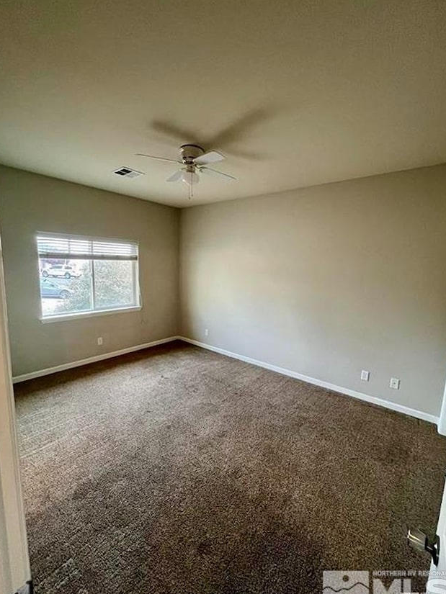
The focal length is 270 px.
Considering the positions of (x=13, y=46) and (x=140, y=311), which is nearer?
(x=13, y=46)

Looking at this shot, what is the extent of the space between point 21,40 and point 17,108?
0.71m

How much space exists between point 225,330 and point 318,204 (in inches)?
95.3

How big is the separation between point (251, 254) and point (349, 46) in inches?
115

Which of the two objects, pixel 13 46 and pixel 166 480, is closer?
pixel 13 46

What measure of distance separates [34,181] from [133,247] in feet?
5.19

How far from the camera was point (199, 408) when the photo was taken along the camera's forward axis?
2.93m

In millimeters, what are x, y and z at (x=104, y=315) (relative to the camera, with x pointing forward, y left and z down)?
(4247, 1881, 287)

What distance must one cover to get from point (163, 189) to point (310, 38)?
2.90 metres

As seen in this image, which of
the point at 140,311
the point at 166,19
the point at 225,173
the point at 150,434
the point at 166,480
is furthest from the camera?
the point at 140,311

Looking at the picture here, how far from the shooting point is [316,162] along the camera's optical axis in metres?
2.74

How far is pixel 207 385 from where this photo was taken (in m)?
3.48

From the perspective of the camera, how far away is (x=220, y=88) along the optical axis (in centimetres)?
165

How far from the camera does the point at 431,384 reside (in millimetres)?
2814

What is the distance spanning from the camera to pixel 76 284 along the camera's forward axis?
393 centimetres

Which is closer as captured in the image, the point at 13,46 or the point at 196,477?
the point at 13,46

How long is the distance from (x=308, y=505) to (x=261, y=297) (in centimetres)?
271

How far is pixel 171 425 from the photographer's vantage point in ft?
8.58

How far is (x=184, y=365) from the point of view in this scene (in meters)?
4.15

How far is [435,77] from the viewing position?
4.92 ft

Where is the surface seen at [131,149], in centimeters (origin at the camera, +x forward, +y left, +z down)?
(252, 85, -137)

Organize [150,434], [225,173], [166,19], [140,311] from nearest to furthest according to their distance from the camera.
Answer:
[166,19], [150,434], [225,173], [140,311]

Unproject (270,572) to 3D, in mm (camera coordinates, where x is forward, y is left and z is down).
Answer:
(1384, -247, 1435)
